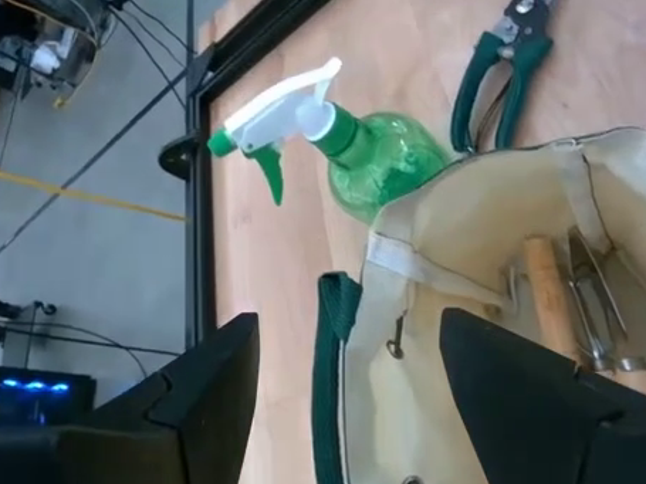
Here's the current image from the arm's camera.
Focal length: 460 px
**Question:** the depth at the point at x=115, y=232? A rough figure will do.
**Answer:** about 2.73 meters

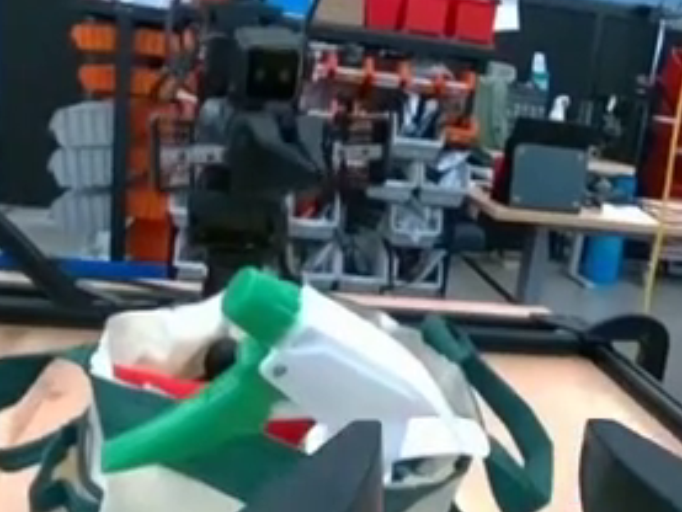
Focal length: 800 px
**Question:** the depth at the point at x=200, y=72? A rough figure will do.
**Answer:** about 0.64 meters

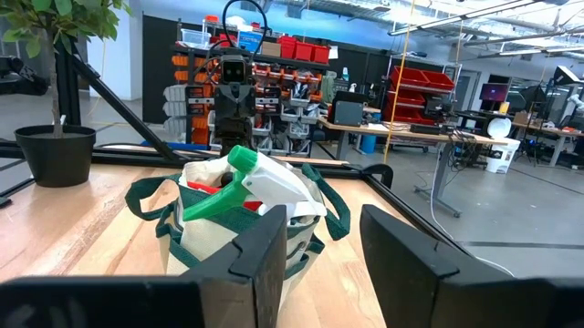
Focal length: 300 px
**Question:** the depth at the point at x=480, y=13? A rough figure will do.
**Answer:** about 4.41 meters

